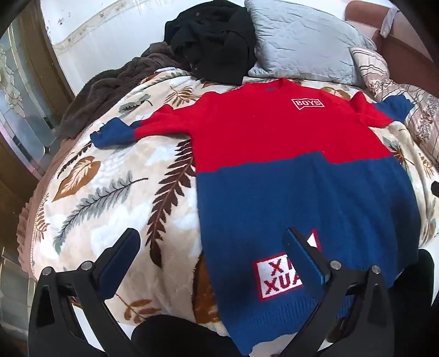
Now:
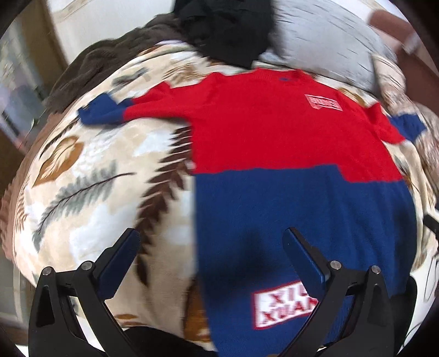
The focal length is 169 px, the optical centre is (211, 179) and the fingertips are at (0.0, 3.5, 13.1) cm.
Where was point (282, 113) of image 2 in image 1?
[269, 118]
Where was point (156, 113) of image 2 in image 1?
[162, 130]
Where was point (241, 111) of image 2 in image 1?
[233, 121]
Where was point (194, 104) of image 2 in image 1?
[193, 120]
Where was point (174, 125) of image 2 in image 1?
[178, 139]
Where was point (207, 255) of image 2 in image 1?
[210, 235]
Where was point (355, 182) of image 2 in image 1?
[340, 163]
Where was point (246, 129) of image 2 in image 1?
[238, 135]
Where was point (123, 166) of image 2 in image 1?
[138, 174]
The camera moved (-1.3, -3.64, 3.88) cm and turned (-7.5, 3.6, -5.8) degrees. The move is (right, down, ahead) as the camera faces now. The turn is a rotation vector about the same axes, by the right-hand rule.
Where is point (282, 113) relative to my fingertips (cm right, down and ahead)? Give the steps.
Match in image 1: (269, 118)
Lens distortion: too large to triangulate
Depth by eye ≈ 25.8 cm
Right of the camera ≈ 12.3 cm
Down from the camera ≈ -11.4 cm
Offset = (right, down, depth) − fingertips = (12.3, -11.4, 25.8) − (0.0, 3.5, 13.1) = (12.3, -14.9, 12.7) cm
Between the fingers? no
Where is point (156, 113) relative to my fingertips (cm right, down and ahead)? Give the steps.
Match in image 1: (162, 130)
Lens distortion: too large to triangulate
Depth by eye ≈ 23.5 cm
Right of the camera ≈ -8.3 cm
Down from the camera ≈ -10.2 cm
Offset = (right, down, depth) − fingertips = (-8.3, -10.2, 23.5) − (0.0, 3.5, 13.1) = (-8.3, -13.7, 10.4) cm
Between the fingers? no
